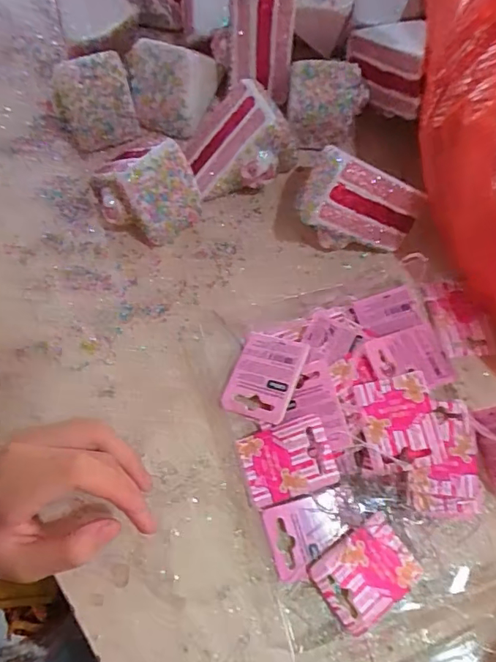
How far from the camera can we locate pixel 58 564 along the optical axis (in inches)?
10.17

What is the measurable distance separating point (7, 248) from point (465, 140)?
33.8cm

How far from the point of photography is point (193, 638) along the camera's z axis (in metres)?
0.282

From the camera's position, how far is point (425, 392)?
0.990 ft

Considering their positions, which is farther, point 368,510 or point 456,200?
point 456,200

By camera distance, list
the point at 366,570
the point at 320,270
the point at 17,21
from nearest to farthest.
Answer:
the point at 366,570, the point at 320,270, the point at 17,21

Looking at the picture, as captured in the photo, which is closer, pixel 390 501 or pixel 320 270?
pixel 390 501

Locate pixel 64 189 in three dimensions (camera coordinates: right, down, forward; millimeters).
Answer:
(-152, -118, 397)

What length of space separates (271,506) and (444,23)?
0.352 meters

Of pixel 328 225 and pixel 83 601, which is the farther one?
pixel 328 225

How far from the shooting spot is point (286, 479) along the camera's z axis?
11.85 inches

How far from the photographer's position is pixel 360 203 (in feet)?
1.099

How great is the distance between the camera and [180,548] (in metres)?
0.301

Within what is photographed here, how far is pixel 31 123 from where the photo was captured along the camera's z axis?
42.1 cm

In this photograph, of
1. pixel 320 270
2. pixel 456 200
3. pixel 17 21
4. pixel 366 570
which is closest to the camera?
pixel 366 570

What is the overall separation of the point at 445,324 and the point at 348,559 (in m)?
0.176

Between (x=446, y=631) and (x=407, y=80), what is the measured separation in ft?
1.245

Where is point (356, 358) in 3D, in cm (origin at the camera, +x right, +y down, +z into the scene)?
(7.4, 1.9, 32.5)

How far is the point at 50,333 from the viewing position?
35.0 centimetres

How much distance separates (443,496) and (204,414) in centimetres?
16.1

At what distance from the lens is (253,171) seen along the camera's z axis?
14.43 inches

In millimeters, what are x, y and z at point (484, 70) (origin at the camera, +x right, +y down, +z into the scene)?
(153, -168, 312)

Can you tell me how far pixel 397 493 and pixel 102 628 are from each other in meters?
0.196
